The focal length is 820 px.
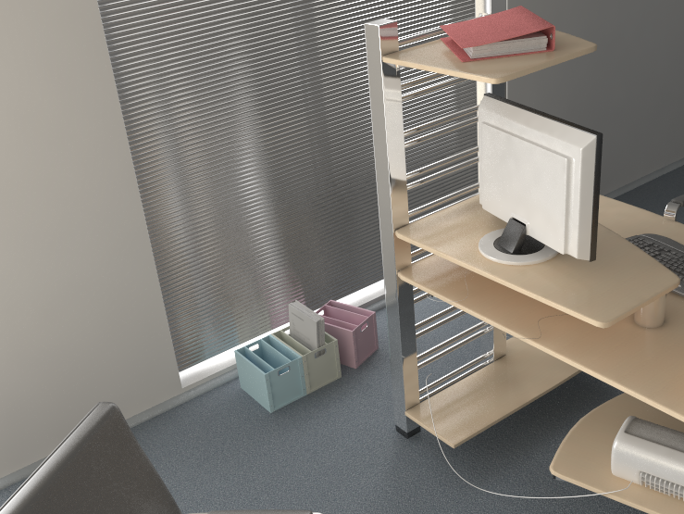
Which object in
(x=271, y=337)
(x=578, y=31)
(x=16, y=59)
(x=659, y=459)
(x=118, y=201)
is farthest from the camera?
(x=578, y=31)

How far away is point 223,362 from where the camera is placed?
3658 millimetres

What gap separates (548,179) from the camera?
2348mm

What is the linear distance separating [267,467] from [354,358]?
2.30 feet

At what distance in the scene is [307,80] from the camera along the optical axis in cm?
349

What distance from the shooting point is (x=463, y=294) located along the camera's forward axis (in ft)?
8.73

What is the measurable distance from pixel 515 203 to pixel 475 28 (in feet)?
1.77

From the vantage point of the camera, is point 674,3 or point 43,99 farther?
point 674,3

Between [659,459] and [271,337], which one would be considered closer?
[659,459]

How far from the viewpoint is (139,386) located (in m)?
3.37

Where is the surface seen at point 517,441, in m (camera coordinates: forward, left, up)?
(3.11, -0.66, -0.69)

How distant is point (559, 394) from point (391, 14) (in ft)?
5.82

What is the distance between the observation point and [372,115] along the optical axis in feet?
8.66

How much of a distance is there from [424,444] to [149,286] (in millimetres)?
1240

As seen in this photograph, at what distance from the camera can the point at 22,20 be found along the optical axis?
2.64 meters

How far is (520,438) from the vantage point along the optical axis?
10.2ft

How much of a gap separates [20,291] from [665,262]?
2210 mm

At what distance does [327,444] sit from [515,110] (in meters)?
1.47

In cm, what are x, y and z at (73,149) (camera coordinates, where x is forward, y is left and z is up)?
(288, 96, 38)

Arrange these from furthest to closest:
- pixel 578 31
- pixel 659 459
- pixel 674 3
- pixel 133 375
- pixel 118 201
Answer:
1. pixel 674 3
2. pixel 578 31
3. pixel 133 375
4. pixel 118 201
5. pixel 659 459

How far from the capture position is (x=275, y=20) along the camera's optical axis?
10.8 ft

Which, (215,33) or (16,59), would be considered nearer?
(16,59)

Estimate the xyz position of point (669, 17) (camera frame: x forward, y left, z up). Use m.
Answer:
(4.78, -1.85, 1.36)
